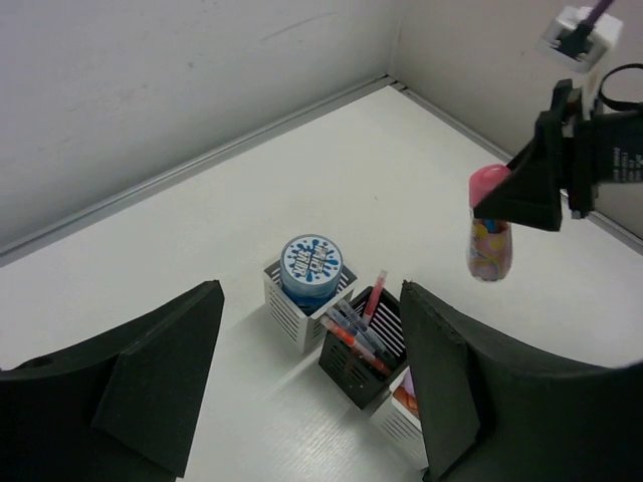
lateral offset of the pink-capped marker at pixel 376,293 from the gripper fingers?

Right by 6.3 cm.

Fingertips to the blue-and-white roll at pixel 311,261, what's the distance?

25.1 cm.

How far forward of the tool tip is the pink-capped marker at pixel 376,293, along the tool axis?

14.7 cm.

